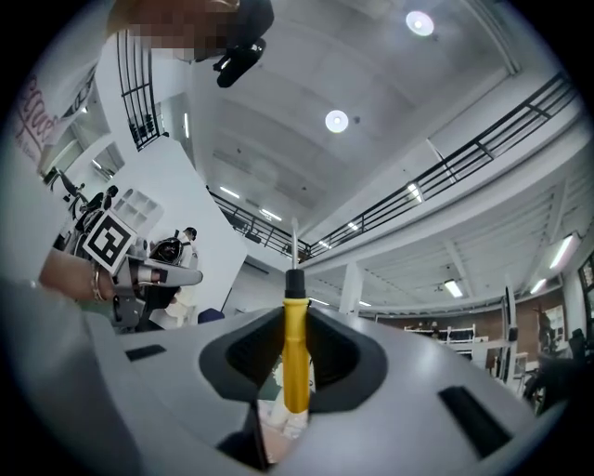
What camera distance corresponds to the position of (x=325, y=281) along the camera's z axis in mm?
5014

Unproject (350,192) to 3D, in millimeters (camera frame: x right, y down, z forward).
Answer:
(1688, -1571, 4419)

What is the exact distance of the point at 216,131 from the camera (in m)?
4.672

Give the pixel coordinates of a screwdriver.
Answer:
[294, 357]

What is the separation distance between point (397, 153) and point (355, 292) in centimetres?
348.1

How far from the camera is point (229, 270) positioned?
2.414 metres

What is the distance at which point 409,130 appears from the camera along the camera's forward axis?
8.174 feet

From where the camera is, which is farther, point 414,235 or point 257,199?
point 257,199

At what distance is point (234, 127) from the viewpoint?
448.3 centimetres

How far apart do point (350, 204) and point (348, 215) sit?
680 millimetres

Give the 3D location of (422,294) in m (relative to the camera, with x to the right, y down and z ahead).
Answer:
(3.751, 1.656, 3.325)

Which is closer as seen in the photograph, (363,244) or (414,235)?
(414,235)

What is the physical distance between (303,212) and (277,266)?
4.054 metres

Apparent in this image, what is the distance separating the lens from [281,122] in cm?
403.2

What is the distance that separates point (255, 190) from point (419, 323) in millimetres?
10156

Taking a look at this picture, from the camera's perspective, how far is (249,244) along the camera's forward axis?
13.629 feet

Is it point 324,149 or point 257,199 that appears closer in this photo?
point 324,149

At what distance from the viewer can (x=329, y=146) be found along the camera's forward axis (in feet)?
14.152
